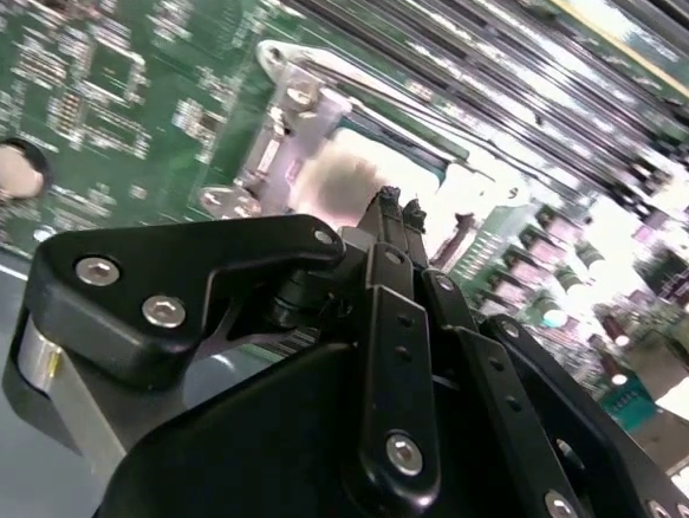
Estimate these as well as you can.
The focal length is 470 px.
the spot at pixel column 507, row 136 to the spot at pixel column 207, row 38 dist (mm):
102
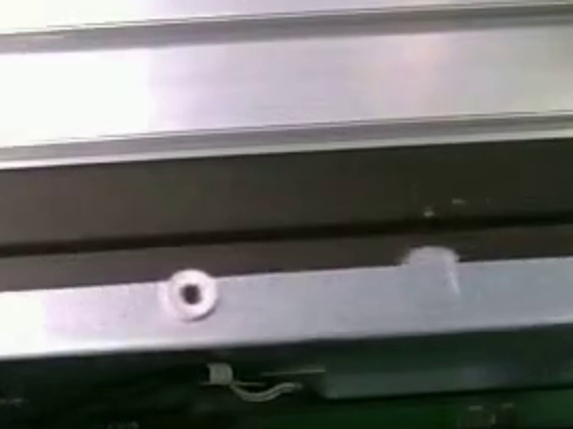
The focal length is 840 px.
the spot at pixel column 428, row 43 to the spot at pixel column 343, row 231 dist (mm):
210
